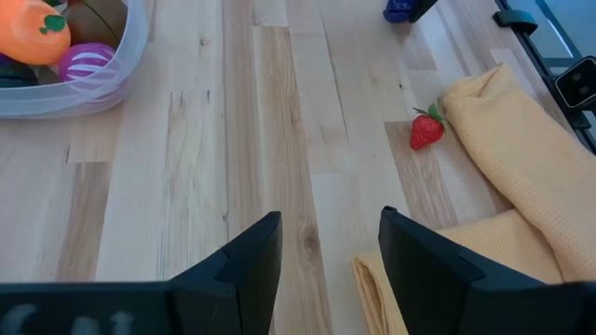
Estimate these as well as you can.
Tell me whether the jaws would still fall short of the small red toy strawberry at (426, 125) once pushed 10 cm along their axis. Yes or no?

yes

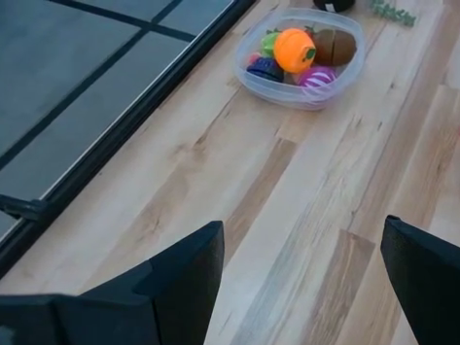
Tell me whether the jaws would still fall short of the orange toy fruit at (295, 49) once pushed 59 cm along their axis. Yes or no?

no

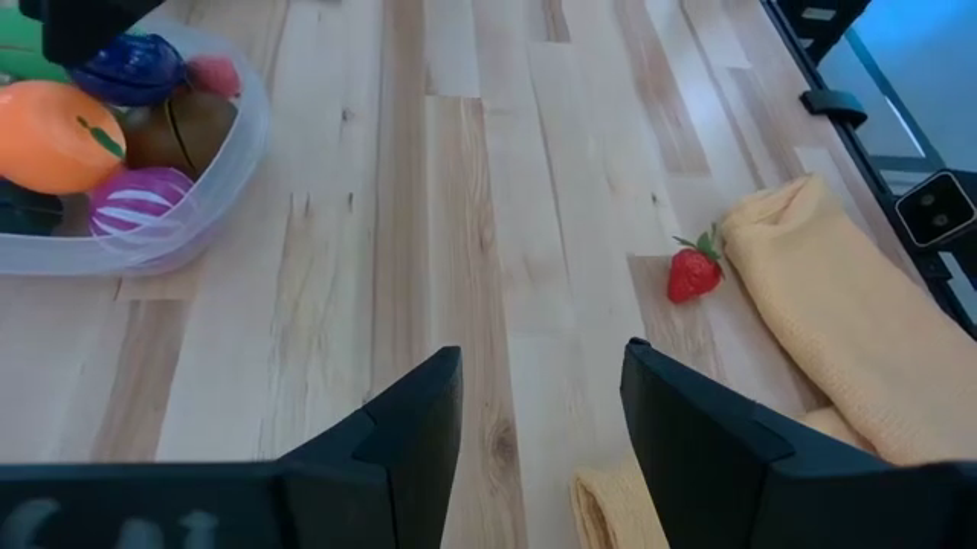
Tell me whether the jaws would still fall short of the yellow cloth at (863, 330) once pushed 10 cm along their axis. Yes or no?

yes

